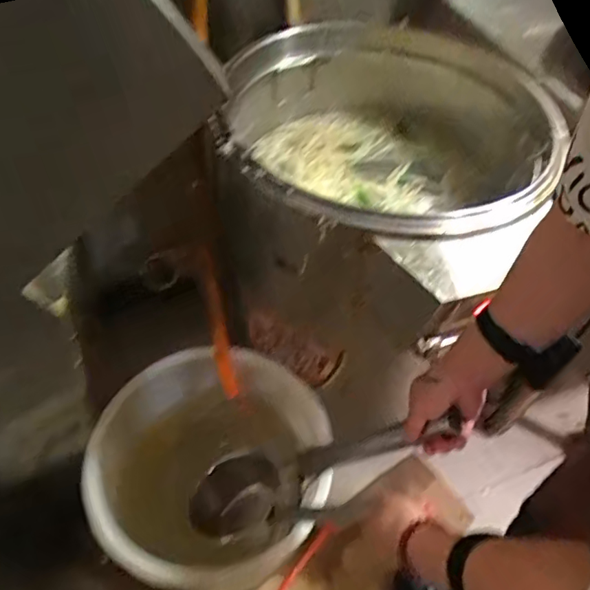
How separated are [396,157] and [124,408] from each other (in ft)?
2.171

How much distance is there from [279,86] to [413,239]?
0.505 m

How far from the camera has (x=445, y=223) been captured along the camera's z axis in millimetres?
666

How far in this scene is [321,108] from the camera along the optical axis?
1.038 m

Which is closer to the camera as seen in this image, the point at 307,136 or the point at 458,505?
the point at 307,136

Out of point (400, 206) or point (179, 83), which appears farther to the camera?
point (400, 206)

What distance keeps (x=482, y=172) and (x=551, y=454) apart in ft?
2.360

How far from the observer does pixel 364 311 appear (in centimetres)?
75.7

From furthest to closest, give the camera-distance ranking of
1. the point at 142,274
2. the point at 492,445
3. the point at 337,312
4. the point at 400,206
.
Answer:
the point at 492,445 → the point at 142,274 → the point at 400,206 → the point at 337,312

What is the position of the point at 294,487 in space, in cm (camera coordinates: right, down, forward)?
(-0.1, 34.1, 93.7)

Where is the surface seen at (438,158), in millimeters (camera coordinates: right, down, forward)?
(267, -254, 987)

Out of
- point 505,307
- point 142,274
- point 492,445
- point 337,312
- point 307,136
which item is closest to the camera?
point 505,307

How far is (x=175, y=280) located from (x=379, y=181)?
1.769 ft

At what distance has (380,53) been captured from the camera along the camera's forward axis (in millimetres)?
1030

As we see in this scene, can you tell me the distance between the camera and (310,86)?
1.025m

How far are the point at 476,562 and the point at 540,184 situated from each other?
0.506m

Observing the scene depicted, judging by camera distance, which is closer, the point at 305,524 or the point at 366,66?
the point at 305,524

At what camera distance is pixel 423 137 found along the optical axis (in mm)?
1020

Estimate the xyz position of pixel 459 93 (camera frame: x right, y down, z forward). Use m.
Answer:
(0.324, -0.397, 1.048)

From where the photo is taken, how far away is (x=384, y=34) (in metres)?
1.023

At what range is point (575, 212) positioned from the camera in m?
0.435

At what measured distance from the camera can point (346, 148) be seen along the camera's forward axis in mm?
1006

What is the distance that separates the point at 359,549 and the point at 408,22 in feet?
3.549
